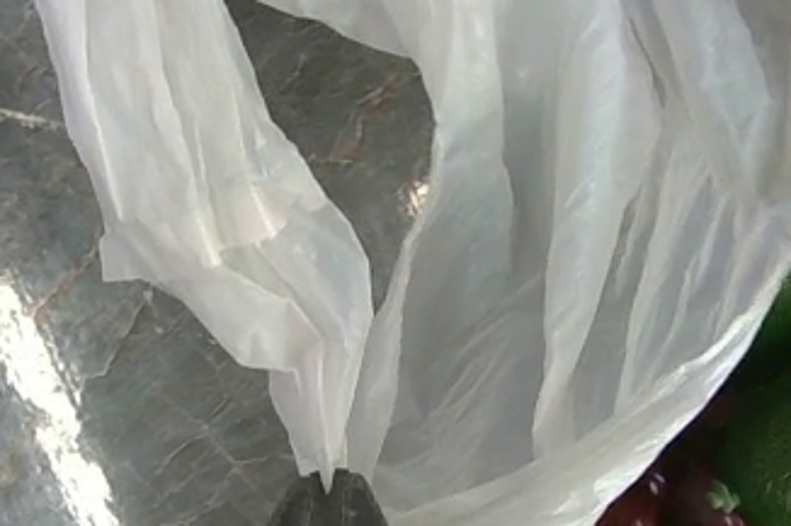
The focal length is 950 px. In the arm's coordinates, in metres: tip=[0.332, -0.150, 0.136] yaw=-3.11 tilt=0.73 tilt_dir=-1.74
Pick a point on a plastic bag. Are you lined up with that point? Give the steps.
Plastic bag: pixel (673, 95)
Going straight down, the gripper lands at: (258, 372)
Error right in the image ≈ 0.068 m
Error up in the image ≈ 0.065 m
Image right, in the arm's axes = (cos(yaw), sin(yaw)) = (cos(-3.11), sin(-3.11)) = (-1.000, -0.032)
Image up, in the arm's axes = (-sin(yaw), cos(yaw)) = (0.032, -1.000)
Move = error right × image right + error up × image up = 0.068 × (-1.000, -0.032) + 0.065 × (0.032, -1.000) = (-0.066, -0.067) m
New position = tip + move = (0.332, -0.150) + (-0.066, -0.067) = (0.266, -0.217) m
Length of the move = √((-0.066)² + (-0.067)²) = 0.094 m
Lined up (within 0.02 m)? 0.094 ≥ 0.02, so no
